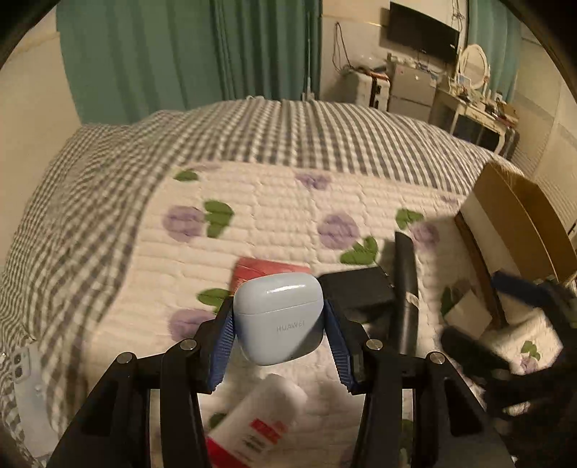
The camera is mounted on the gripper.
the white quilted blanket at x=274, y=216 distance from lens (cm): 23.5
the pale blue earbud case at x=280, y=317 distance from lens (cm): 10.4
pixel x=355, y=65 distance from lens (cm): 133.7
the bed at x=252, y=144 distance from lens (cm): 29.1
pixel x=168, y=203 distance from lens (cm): 21.8
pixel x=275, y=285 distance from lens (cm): 10.6
